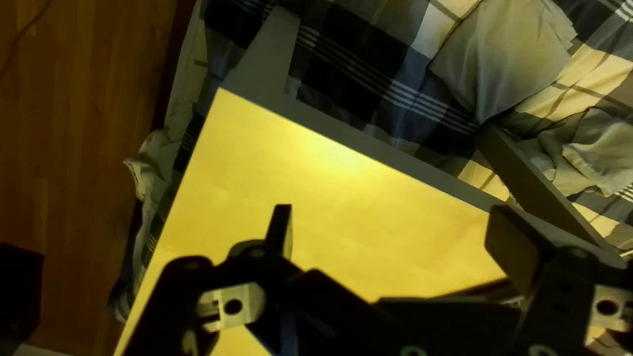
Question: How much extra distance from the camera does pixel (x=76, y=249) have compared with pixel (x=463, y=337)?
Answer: 1484 millimetres

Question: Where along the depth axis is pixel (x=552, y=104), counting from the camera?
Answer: 721 millimetres

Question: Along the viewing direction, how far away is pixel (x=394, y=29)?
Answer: 593 millimetres

